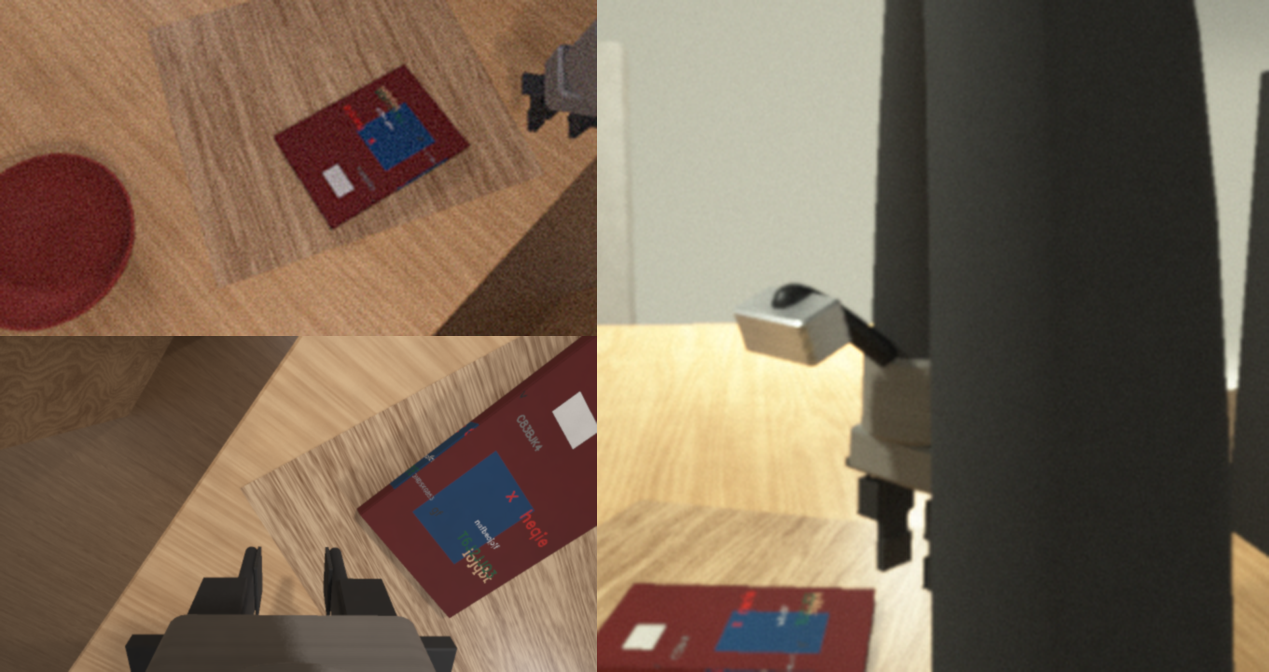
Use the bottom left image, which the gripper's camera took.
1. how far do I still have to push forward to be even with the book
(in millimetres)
82
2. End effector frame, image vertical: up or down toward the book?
up
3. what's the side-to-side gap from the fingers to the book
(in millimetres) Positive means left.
-142
